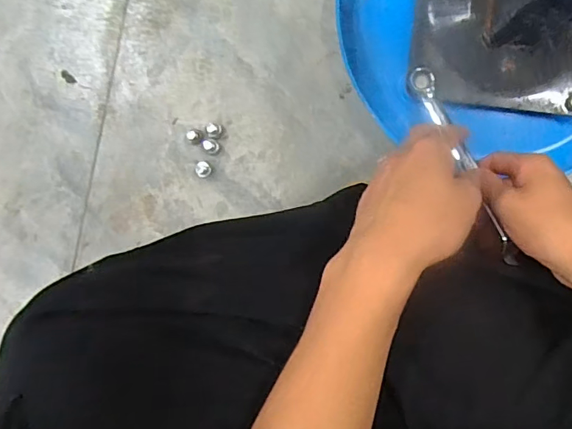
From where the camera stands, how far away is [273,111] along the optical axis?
44.7cm

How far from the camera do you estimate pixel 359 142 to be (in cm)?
43.7

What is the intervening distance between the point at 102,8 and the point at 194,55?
9.0cm

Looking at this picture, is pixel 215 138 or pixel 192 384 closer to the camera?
pixel 192 384

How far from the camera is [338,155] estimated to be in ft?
1.44

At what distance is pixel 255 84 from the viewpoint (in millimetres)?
447

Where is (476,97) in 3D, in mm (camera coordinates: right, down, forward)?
(167, -103, 402)

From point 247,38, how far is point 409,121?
163mm

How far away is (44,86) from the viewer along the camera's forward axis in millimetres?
470

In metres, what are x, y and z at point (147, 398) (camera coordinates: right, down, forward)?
(-0.064, 0.088, 0.245)

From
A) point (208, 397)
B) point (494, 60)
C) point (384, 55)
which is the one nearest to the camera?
point (208, 397)

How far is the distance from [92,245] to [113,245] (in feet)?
0.06

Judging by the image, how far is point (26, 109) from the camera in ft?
1.55

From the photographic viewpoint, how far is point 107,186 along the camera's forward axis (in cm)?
46.9

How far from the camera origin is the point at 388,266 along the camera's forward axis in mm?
230

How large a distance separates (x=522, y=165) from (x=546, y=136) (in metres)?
0.10

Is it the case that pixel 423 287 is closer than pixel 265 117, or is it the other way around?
pixel 423 287

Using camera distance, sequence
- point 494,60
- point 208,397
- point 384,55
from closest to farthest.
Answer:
point 208,397 → point 494,60 → point 384,55

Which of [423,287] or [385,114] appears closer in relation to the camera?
[423,287]

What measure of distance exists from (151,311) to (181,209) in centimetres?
21.5

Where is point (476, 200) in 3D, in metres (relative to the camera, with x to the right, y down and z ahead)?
(0.113, -0.009, 0.271)

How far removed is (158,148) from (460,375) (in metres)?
0.32

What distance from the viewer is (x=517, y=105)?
1.313ft
